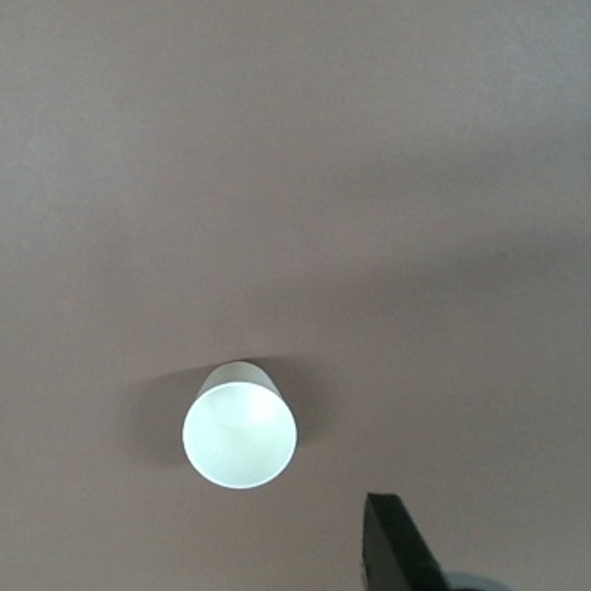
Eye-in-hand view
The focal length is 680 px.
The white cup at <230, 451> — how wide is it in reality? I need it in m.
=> 0.075m
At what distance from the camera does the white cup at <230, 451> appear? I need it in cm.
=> 46.8cm
